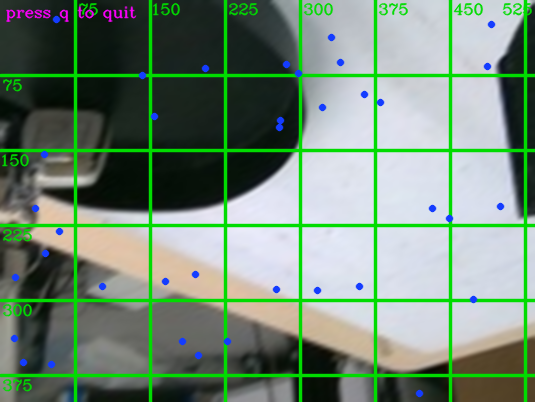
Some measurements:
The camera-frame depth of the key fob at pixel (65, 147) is 32.3 centimetres.
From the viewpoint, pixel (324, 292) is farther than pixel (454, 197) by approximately 11.6 centimetres.
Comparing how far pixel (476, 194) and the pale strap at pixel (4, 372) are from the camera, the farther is pixel (476, 194).
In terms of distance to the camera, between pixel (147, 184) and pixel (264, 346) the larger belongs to pixel (264, 346).
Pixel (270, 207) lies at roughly 43.8 centimetres from the camera.
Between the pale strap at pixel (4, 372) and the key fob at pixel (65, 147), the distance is 11.7 centimetres.
